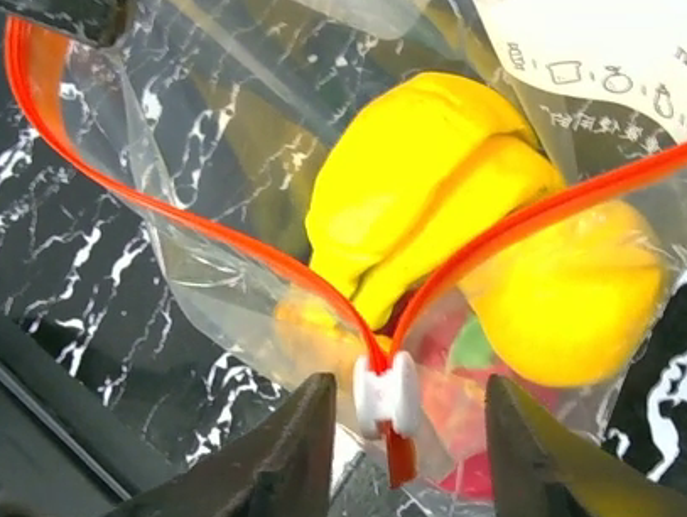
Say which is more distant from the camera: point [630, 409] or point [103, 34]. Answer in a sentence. It would be point [630, 409].
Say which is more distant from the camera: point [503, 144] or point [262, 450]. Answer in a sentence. Point [503, 144] is the more distant one.
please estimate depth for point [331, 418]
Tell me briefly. Around 131 mm.
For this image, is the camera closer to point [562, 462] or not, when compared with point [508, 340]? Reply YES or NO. YES
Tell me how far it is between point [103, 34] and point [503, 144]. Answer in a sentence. They're about 129 mm apart.
